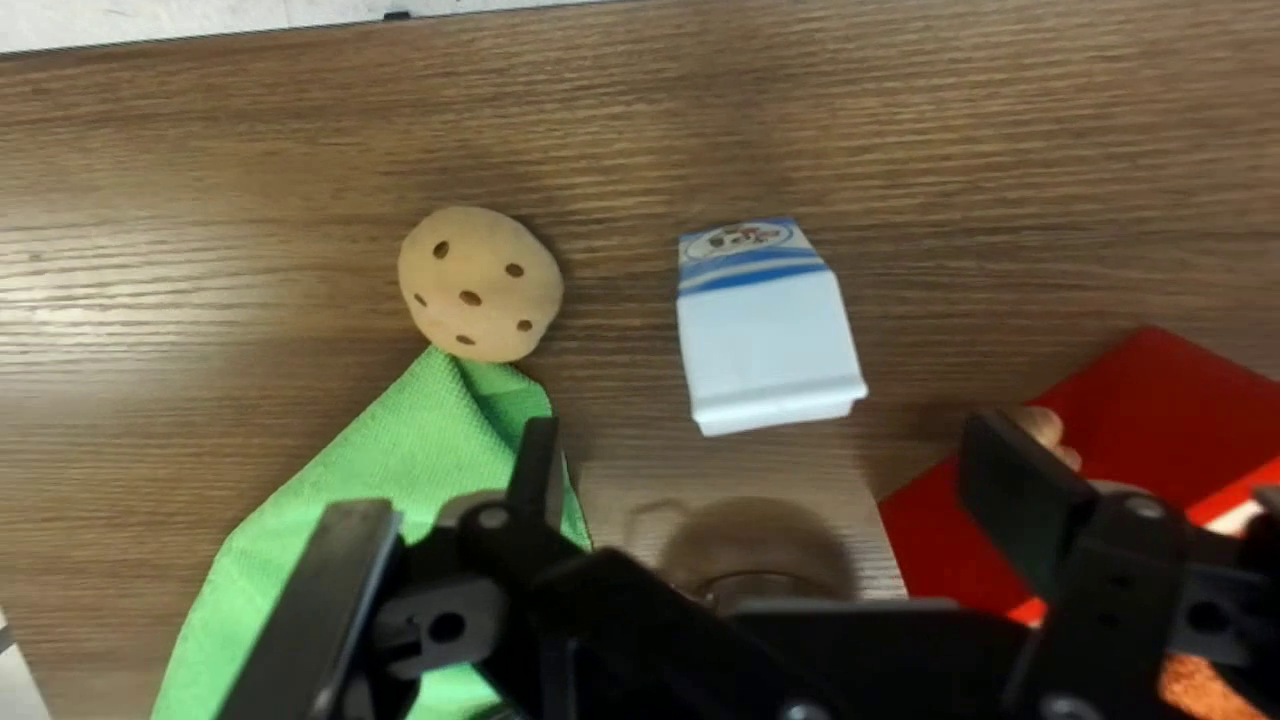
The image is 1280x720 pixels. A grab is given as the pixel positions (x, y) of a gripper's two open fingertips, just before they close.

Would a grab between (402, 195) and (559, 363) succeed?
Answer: Yes

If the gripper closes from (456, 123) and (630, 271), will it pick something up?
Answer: No

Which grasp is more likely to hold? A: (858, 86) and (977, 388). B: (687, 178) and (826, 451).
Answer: B

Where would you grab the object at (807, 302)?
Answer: [[643, 345], [883, 297]]

